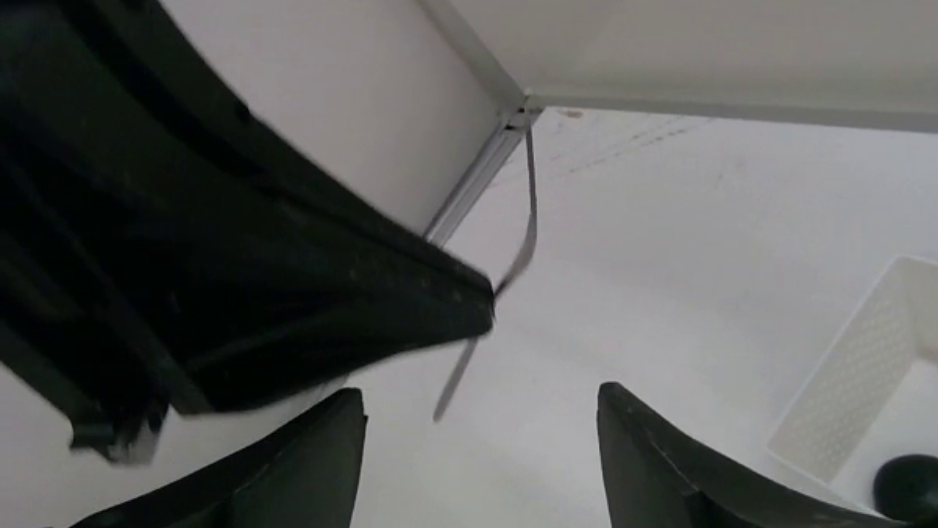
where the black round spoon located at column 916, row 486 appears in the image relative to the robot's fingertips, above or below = Below.
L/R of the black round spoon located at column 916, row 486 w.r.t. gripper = Right.
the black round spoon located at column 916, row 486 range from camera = 30.8 cm.
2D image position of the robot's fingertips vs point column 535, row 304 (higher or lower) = Lower.
